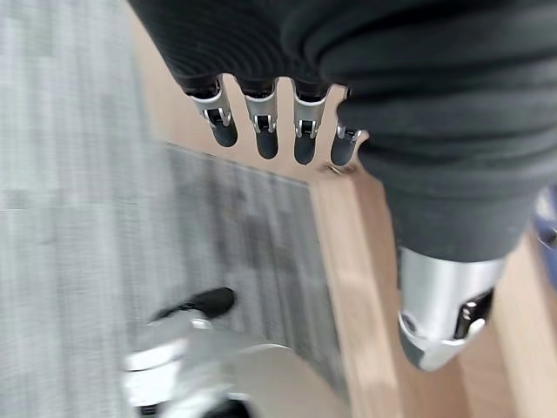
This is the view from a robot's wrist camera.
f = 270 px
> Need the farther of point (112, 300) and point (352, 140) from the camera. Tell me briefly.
Probably point (112, 300).
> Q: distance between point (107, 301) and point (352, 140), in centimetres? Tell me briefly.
Looks like 61.5 centimetres.
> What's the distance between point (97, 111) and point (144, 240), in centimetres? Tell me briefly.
About 32.2 centimetres, straight-line.
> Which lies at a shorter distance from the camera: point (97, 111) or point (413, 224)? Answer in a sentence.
Point (413, 224) is the nearer one.
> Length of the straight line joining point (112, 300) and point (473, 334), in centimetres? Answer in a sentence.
The distance is about 65.2 centimetres.
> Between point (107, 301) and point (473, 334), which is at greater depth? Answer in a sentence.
Point (107, 301) sits farther back.
